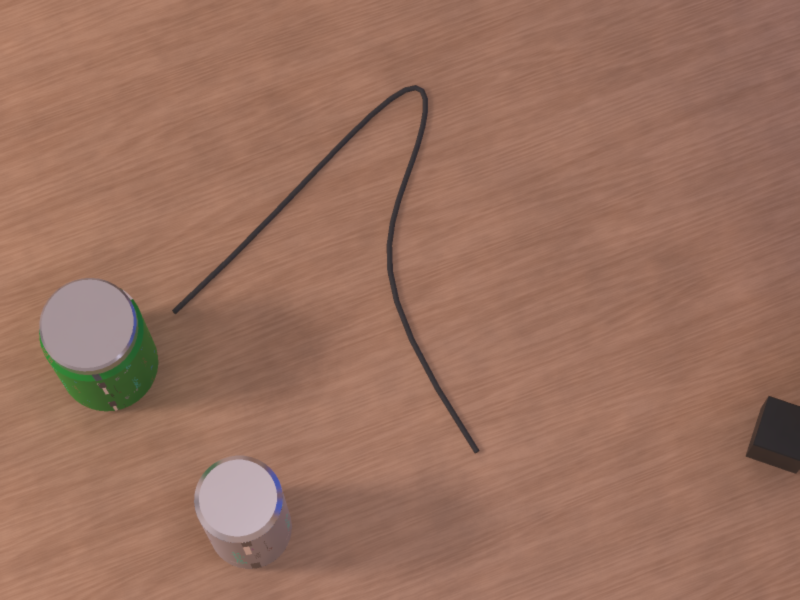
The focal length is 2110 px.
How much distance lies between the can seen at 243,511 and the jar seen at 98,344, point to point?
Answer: Between the can seen at 243,511 and the jar seen at 98,344, the distance is 0.17 m.
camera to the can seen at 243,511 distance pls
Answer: Looking through the camera, the can seen at 243,511 is about 1.56 m away.
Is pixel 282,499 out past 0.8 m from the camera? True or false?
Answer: true
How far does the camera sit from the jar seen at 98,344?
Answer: The range from the camera to the jar seen at 98,344 is 1.60 m.
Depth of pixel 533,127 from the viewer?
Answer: Relative to the camera, pixel 533,127 sits at a depth of 1.78 m.
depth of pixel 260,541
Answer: From the viewpoint of this photo, pixel 260,541 is 1.57 m away.
